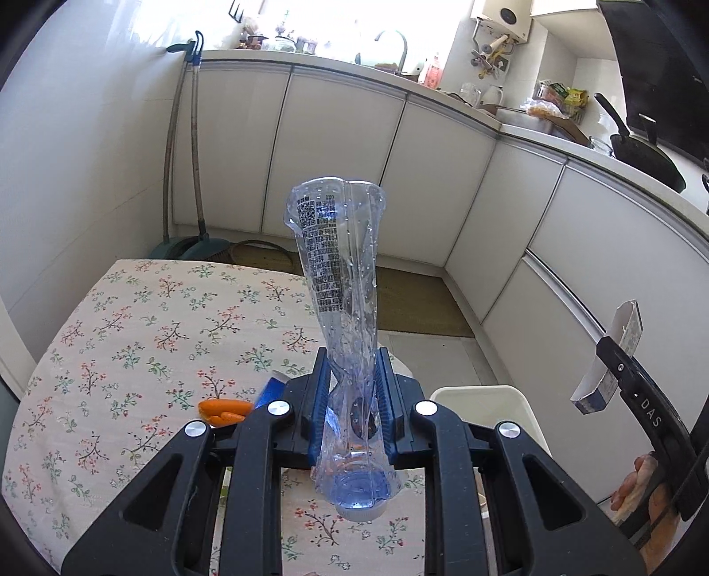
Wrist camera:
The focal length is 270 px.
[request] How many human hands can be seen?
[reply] One hand can be seen, at the right edge.
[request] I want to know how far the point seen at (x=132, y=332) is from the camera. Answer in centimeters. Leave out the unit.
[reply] 31.1
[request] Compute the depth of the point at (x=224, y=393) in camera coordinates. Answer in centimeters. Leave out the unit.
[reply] 30.5
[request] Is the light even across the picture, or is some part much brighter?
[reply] The top of the picture, around the sink, is much brighter and looks washed out.
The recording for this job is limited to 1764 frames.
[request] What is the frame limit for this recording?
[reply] The limit is 1764 frames.
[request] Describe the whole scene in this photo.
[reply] A black gripper holds a crushed clear plastic bottle above a table with a floral cloth in a kitchen. Pale cabinets run along the back and right, with a pan and other kitchen items on the counter. At the right edge, a hand holds another black tool next to a small piece that looks like card.
